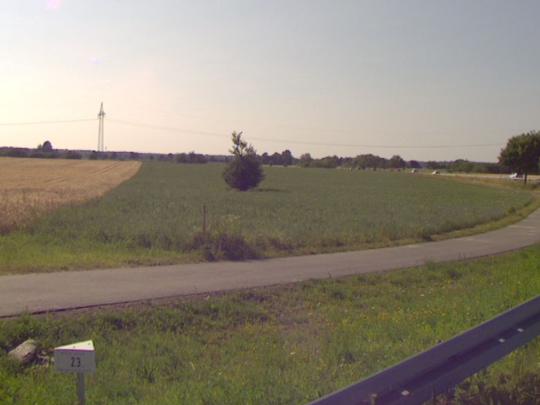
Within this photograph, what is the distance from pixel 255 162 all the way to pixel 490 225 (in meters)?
41.9

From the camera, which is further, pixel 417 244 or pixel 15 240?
pixel 417 244

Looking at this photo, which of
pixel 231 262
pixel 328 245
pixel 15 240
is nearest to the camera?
pixel 231 262

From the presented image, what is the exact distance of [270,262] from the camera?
16.1 metres

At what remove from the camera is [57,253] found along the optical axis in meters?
13.9

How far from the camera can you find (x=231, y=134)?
77.1 meters

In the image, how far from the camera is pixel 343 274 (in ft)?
47.6

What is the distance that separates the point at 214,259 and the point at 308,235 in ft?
19.4

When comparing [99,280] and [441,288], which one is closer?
[99,280]

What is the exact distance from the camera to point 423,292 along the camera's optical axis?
1342 cm

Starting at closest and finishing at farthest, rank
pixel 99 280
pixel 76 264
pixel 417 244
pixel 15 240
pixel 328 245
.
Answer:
1. pixel 99 280
2. pixel 76 264
3. pixel 15 240
4. pixel 328 245
5. pixel 417 244

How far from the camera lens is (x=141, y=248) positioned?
1632cm

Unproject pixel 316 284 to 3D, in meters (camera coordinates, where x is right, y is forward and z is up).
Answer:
(0.80, 12.49, -1.42)

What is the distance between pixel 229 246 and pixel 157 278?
5161 mm

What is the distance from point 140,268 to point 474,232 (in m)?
22.0

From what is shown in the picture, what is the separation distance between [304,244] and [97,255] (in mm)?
8066

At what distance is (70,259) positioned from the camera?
1359cm

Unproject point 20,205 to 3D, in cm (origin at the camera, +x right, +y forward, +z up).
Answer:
(-923, 2362, -13)

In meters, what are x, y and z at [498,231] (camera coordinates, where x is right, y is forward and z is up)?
(10.77, 34.10, -1.29)

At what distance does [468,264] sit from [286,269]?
600cm

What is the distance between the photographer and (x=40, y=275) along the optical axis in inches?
446

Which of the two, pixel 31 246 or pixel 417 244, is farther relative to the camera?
pixel 417 244

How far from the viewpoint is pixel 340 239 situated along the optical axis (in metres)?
22.7
